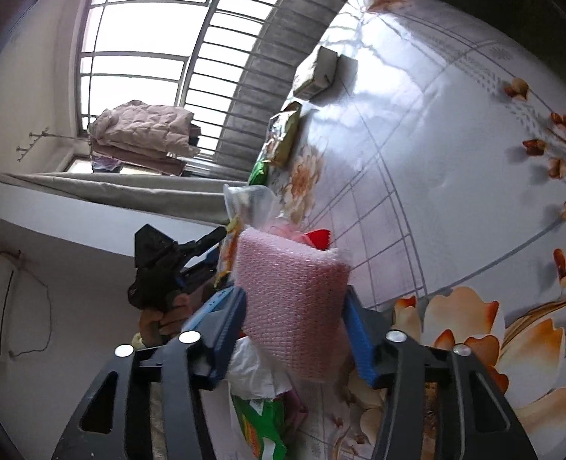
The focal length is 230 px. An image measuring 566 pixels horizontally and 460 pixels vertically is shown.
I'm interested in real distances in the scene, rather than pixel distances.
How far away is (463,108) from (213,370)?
6.24 inches

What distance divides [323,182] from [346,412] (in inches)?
7.84

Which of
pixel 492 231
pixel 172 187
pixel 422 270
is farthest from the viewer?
pixel 172 187

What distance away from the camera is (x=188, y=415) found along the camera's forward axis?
0.129ft

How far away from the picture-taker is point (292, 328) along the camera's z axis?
97mm

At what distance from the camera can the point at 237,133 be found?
7.053 ft

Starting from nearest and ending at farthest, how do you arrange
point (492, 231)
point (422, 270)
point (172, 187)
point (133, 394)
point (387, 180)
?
point (133, 394), point (492, 231), point (422, 270), point (387, 180), point (172, 187)

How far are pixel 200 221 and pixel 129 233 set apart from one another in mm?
451

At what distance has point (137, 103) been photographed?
1.50m

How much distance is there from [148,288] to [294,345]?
26.4cm

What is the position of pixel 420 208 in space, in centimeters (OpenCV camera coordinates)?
(7.3, -1.2, 10.8)

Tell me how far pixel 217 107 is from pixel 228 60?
48.2 cm

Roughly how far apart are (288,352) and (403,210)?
0.10 m

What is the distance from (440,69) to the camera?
0.09 m

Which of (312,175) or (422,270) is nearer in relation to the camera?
(422,270)

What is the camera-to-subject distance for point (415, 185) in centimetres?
11.3

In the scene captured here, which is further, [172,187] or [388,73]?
[172,187]

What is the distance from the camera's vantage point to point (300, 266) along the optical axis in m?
0.10

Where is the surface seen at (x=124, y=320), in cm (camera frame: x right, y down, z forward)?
(-113.6, 62.0, 127.1)

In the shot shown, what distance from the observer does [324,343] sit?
9.5cm

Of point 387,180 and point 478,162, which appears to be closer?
point 478,162

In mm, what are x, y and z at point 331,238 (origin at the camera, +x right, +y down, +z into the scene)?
(40, 7, 189)

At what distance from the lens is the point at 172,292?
0.29 m
